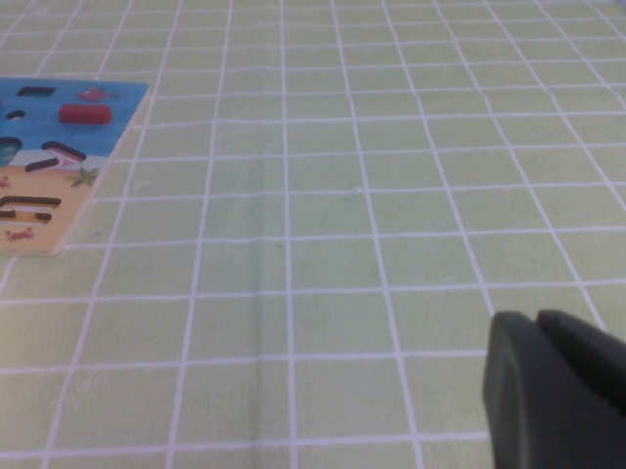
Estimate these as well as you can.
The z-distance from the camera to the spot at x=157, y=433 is 24 centimeters.
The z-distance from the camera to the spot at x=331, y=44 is 50 centimeters.
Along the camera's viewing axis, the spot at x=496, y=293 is 29 centimeters out.
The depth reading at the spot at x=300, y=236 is 33 centimeters.
